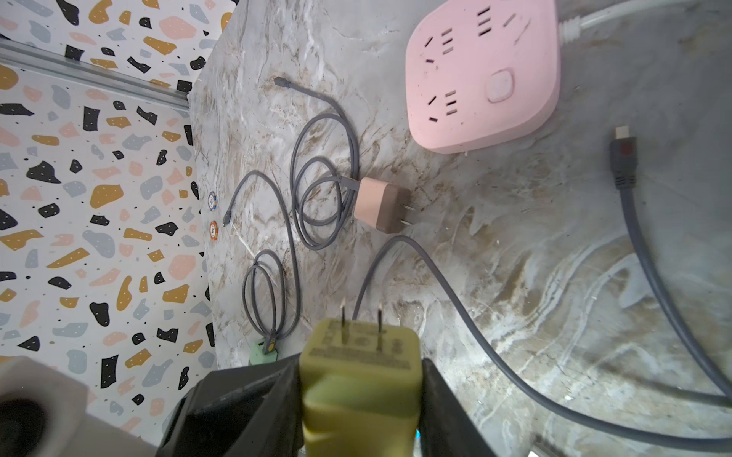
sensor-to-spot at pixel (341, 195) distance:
29.6 centimeters.
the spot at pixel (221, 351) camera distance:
55.6 centimeters.
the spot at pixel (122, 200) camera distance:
57.9 centimeters.
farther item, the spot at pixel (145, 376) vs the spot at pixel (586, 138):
The spot at pixel (145, 376).
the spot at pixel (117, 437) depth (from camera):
10.2 centimeters.
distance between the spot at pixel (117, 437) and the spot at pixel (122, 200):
66.2 centimeters.
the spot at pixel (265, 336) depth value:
40.6 centimeters.
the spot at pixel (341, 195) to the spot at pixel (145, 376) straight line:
60.9 centimeters.
